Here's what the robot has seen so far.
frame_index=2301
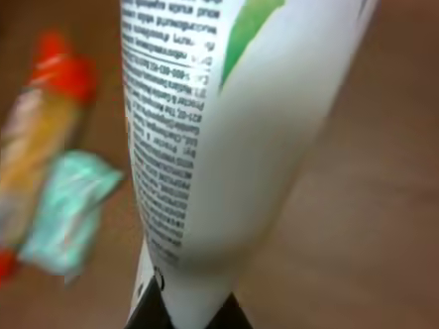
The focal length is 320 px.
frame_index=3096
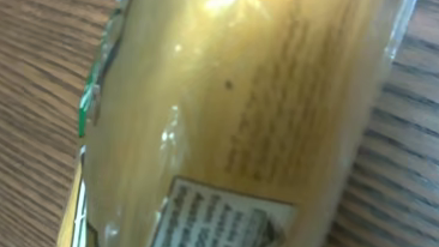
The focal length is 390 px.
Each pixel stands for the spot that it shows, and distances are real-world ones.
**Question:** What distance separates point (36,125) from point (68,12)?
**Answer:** The real-world distance between point (36,125) and point (68,12) is approximately 1.6 in.

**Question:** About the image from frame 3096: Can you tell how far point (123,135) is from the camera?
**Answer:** The distance between the camera and point (123,135) comes out to 2.4 in.

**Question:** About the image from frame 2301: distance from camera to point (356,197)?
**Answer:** Point (356,197) has a depth from the camera of 13.2 in.

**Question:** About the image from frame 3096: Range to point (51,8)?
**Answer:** In camera coordinates, point (51,8) has a depth of 5.4 in.

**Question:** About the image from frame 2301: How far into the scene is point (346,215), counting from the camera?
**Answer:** Along the camera's viewing axis, point (346,215) is 13.1 in out.

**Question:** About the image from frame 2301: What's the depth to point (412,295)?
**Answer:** Point (412,295) lies at roughly 12.3 in from the camera.

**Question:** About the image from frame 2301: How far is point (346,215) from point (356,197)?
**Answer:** A straight line from point (346,215) to point (356,197) would be 0.8 in long.

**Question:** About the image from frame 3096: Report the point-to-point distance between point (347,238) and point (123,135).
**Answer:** In the real scene, point (347,238) and point (123,135) are separated by 2.7 in, point to point.

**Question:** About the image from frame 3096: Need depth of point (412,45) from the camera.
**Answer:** Point (412,45) lies at roughly 4.0 in from the camera.

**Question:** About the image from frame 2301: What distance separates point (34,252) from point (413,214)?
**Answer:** Point (34,252) and point (413,214) sit about 15.7 in from each other.

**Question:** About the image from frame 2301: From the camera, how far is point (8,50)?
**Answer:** Point (8,50) sits 17.1 in from the camera.

